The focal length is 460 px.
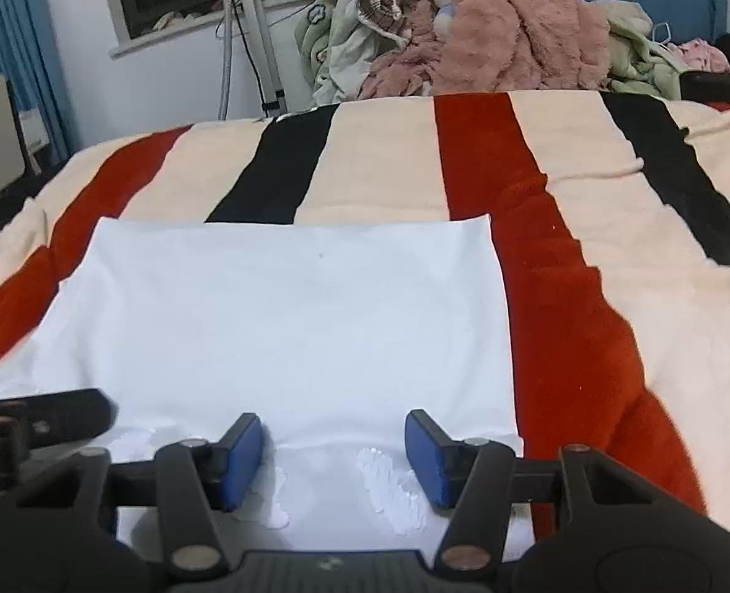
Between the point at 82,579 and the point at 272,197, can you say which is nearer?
the point at 82,579

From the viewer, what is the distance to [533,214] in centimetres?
30.1

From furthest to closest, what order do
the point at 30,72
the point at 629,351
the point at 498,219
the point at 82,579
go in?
the point at 30,72
the point at 498,219
the point at 629,351
the point at 82,579

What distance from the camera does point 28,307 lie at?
291 mm

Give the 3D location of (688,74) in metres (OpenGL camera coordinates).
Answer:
(0.783, 0.536, -0.800)

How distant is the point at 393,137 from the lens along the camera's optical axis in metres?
0.435

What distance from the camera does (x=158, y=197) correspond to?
425mm

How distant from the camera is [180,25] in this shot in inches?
56.38

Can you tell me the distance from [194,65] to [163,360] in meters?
1.735

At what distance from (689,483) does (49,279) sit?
1.487 ft

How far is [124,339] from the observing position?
0.605 feet

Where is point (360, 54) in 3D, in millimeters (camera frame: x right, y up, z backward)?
(-3, 619, -1059)

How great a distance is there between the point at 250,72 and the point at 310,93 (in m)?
0.220

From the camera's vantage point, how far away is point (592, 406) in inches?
6.88

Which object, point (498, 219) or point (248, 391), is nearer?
point (248, 391)

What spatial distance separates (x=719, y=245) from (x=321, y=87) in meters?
1.104

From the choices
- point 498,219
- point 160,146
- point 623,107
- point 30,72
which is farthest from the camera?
point 30,72

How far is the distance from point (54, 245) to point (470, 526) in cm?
45.4

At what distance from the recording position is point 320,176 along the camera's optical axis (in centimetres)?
38.9

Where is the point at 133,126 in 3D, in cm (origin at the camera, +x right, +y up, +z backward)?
(-96.7, 73.8, -167.8)

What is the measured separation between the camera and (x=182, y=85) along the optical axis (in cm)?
158.0

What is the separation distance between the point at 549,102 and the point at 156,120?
168.8 centimetres
